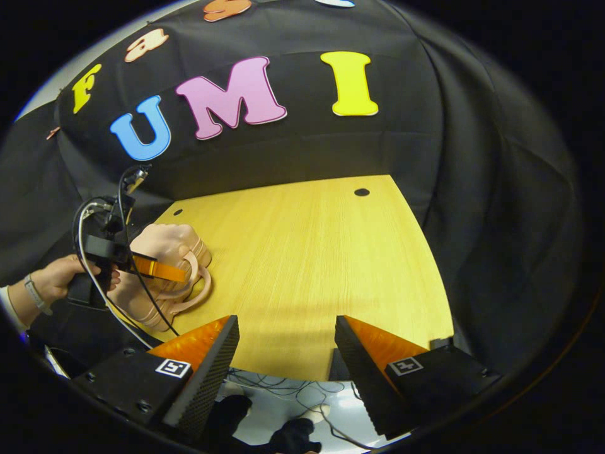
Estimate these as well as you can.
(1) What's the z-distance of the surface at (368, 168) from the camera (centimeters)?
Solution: Estimated at 74 cm.
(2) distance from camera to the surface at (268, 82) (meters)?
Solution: 0.49 m, roughly.
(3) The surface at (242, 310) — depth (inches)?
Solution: Depth: 16 in.
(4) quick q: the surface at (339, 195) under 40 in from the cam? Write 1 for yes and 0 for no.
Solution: 1
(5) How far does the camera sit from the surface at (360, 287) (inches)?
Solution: That's 16 in.
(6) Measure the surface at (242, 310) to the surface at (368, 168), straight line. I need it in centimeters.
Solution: Best guess: 71 cm.
